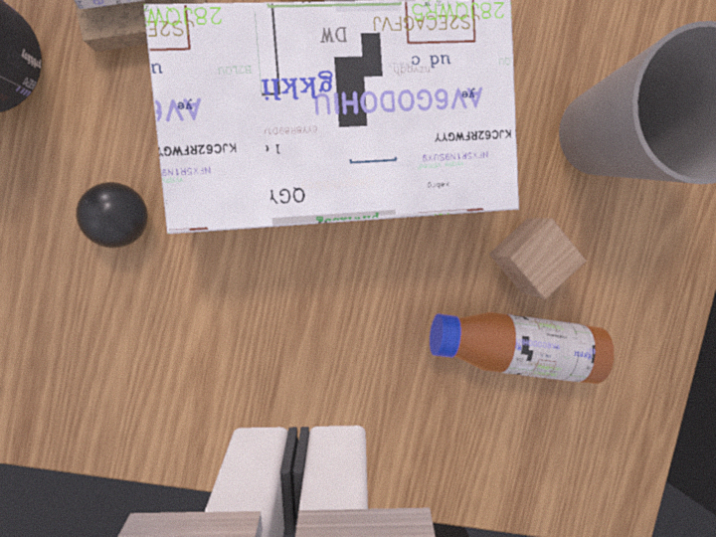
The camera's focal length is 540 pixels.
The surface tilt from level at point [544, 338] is 29 degrees.
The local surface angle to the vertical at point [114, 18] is 90 degrees.
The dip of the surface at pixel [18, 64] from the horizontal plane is 90 degrees.
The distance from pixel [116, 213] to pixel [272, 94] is 12 centimeters.
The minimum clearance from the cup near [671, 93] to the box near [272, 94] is 6 centimeters.
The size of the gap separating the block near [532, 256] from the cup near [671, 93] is 5 centimeters.
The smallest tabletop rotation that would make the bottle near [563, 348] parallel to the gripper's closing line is 10 degrees.
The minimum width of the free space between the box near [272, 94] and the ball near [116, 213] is 2 centimeters.
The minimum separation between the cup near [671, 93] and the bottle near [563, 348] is 11 centimeters.
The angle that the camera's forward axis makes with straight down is 10 degrees.
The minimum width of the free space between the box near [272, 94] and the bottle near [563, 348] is 7 centimeters.
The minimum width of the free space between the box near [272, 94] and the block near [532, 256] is 3 centimeters.
